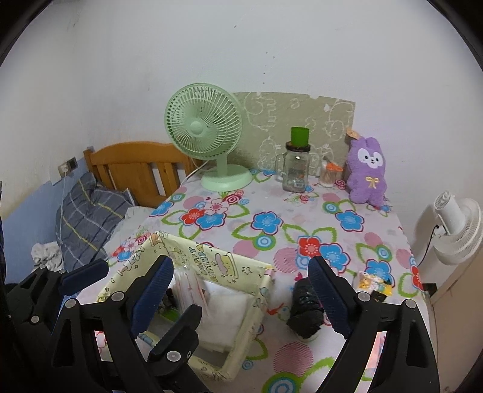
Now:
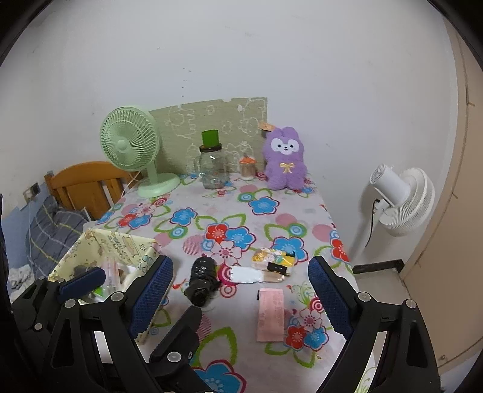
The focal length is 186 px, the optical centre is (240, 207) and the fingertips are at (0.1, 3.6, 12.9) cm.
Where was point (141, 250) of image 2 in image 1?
[242, 273]
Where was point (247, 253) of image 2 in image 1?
[344, 276]
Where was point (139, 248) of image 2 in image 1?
[240, 270]
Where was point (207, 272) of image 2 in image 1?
[314, 299]
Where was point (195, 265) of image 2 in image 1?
[301, 290]
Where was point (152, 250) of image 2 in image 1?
[269, 279]
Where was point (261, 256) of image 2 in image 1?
[366, 284]
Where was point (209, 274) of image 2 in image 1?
[316, 301]
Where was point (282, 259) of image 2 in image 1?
[383, 288]
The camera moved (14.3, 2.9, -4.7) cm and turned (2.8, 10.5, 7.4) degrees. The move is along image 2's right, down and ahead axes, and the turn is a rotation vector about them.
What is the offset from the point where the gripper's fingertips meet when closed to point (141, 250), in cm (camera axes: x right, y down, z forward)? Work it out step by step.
Match in image 1: (242, 273)
Lens distortion: too large to triangulate
Depth by eye ≈ 28.5 cm
Right of the camera ≈ -17.2 cm
Down from the camera ≈ 7.5 cm
Offset = (right, down, depth) − fingertips = (-17.2, 7.5, 28.5) − (0.1, 3.6, 12.9) = (-17.3, 3.9, 15.6) cm
Between the fingers? no
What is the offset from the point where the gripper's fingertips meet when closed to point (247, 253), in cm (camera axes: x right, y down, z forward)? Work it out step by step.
Match in image 1: (344, 276)
Lens distortion: too large to triangulate
Depth by eye ≈ 37.0 cm
Right of the camera ≈ 1.5 cm
Down from the camera ≈ 9.4 cm
Offset = (right, down, depth) − fingertips = (1.5, 9.4, 37.0) − (0.1, 3.6, 12.9) = (1.4, 5.8, 24.1) cm
Between the fingers? no
